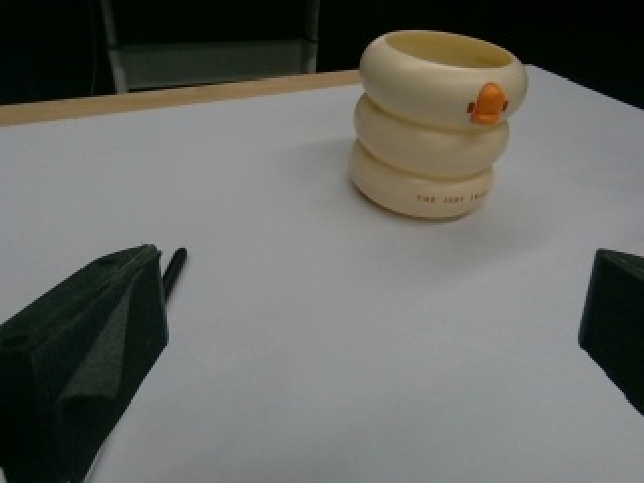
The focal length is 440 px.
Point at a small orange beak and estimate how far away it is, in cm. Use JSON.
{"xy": [486, 101], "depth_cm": 23.5}
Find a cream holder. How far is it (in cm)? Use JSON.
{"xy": [439, 121], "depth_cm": 24.6}
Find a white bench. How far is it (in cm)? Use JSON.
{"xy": [306, 302], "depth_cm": 22.7}
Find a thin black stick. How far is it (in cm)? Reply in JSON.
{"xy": [176, 268], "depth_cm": 23.3}
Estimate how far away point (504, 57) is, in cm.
27.3
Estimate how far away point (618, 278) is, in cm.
8.2
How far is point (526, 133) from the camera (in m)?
0.428
